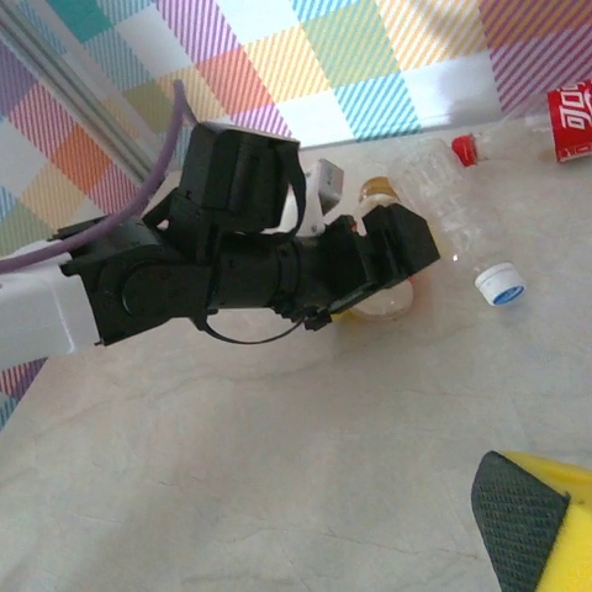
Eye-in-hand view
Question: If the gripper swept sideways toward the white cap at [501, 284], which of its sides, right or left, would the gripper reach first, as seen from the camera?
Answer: left

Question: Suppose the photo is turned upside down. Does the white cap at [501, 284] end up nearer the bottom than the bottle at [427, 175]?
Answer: no

